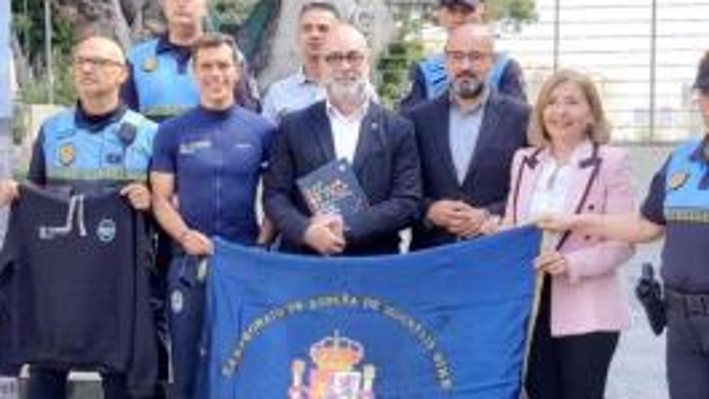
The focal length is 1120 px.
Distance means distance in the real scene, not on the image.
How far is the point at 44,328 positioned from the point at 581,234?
2124 mm

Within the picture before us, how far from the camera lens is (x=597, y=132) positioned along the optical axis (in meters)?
3.80

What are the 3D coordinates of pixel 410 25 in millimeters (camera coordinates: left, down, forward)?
(-555, -1731, 11112)

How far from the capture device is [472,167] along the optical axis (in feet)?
13.4

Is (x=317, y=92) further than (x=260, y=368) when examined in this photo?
Yes

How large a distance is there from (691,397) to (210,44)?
2067 millimetres

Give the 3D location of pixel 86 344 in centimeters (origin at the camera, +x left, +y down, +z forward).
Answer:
(105, 57, 441)

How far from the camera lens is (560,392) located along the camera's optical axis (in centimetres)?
392

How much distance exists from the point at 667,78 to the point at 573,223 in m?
7.33

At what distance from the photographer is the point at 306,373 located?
3865 mm

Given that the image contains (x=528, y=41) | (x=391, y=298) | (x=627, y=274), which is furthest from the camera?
(x=528, y=41)

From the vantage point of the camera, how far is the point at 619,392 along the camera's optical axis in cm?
522

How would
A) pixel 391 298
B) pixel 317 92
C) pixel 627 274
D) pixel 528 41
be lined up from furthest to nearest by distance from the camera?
pixel 528 41
pixel 627 274
pixel 317 92
pixel 391 298

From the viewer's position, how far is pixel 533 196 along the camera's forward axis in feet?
12.5

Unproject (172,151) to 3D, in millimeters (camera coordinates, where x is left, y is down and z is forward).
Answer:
(693, -183, 4233)

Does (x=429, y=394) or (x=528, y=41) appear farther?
(x=528, y=41)

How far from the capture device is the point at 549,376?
154 inches

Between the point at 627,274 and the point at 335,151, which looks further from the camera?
the point at 627,274

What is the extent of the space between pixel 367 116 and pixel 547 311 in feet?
3.05

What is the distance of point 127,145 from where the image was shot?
4.41 meters

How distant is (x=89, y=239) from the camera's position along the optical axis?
437cm

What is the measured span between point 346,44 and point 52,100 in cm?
1061

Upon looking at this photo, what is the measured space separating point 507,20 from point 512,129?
22.5ft
